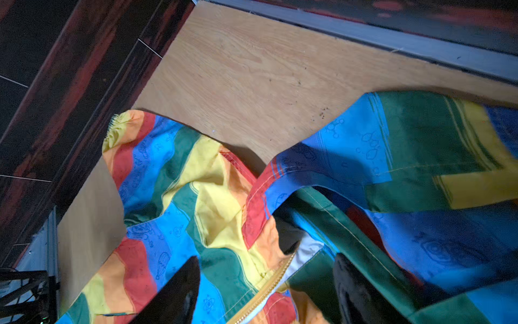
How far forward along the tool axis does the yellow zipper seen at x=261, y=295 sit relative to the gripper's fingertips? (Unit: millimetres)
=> 46 millimetres
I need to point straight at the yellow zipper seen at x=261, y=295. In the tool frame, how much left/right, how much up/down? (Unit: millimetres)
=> 3 millimetres to the right and 109 millimetres down
